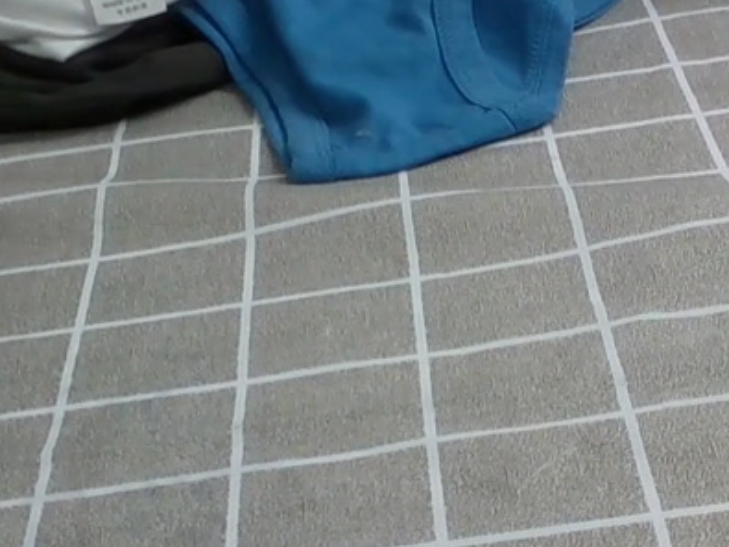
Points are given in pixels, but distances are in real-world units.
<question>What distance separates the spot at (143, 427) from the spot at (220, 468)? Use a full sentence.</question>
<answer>The spot at (220, 468) lies at a distance from the spot at (143, 427) of about 1.2 inches.</answer>
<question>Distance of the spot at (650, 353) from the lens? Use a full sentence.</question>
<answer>The spot at (650, 353) has a depth from the camera of 17.0 inches.</answer>
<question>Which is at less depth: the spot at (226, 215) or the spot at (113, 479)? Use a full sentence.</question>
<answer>Measured from the camera, the closer of the spot at (226, 215) and the spot at (113, 479) is the spot at (113, 479).</answer>
